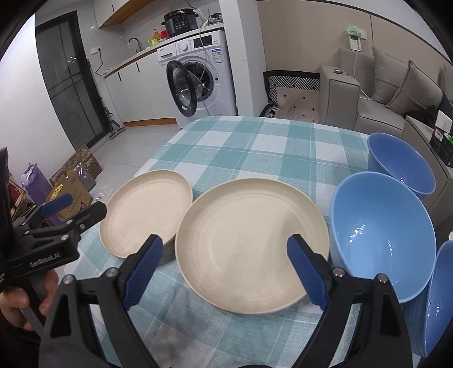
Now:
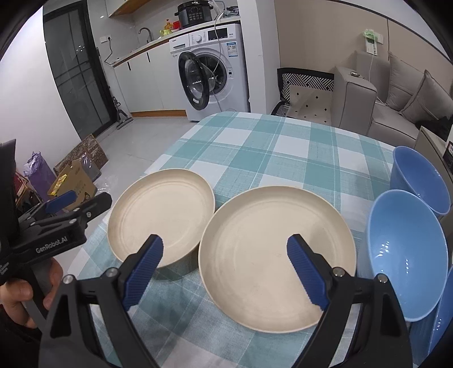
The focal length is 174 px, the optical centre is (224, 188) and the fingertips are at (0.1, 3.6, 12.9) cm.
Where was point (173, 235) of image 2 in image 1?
[157, 229]
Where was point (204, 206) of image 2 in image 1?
[184, 202]
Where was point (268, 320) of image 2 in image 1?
[246, 303]
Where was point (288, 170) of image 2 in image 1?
[264, 165]
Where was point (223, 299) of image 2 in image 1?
[200, 285]
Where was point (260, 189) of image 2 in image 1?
[233, 182]
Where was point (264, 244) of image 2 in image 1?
[238, 232]
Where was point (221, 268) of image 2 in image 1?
[197, 256]
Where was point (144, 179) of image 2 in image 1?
[131, 182]
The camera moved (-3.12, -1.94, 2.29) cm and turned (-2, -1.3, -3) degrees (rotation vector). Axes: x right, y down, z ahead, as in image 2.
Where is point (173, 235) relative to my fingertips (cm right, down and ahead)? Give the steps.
In image 1: (157, 229)
Lens distortion: small
With the camera's turn undone = (157, 229) rotated by (2, 1.3, 3) degrees = (160, 219)
Parallax in y = 219 - 235 = -16 px
Pixels from centre = 219 - 188 = 31 px
Depth = (focal length × move down - pixels from centre × move ahead) / parallax = (174 × (-1.94) - 31 × 2.29) / (-16) = (-337.56 - 70.99) / (-16) = -408.55 / (-16) = 25.5 cm
Right of the camera ≈ -8.0 cm
Down from the camera ≈ 7.4 cm
Offset = (right, down, depth) - fingertips = (-8.0, 7.4, 25.5) - (0.1, 3.6, 12.9) = (-8.1, 3.8, 12.6) cm
Between the fingers? no
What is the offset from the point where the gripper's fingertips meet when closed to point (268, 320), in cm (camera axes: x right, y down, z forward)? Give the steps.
In image 1: (246, 303)
Lens distortion: too large to triangulate
Depth ≈ 14.2 cm
Right of the camera ≈ 4.7 cm
Down from the camera ≈ 14.1 cm
Offset = (right, down, depth) - fingertips = (4.7, 14.1, 14.2) - (0.1, 3.6, 12.9) = (4.6, 10.5, 1.3) cm
Between the fingers? no
